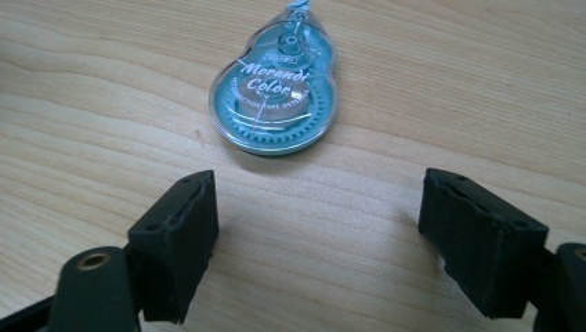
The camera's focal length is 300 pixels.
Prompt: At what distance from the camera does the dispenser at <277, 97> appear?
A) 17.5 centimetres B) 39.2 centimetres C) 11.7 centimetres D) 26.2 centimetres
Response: C

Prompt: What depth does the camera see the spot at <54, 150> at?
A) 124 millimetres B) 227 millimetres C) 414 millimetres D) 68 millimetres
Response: A

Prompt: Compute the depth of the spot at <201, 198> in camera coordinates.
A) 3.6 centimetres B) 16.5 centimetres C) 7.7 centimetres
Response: C

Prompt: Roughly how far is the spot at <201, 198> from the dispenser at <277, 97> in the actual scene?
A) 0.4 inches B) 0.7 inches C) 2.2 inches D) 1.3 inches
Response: C

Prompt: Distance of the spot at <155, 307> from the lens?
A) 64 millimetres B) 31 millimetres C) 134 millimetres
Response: A

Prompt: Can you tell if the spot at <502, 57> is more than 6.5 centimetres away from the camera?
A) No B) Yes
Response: B

